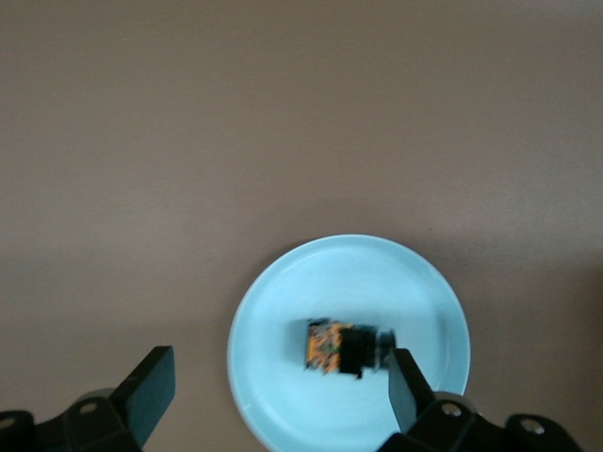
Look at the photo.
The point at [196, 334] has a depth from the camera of 29.6 cm.
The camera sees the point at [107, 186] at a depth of 29.6 cm.
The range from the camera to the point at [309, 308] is 29.6 cm.
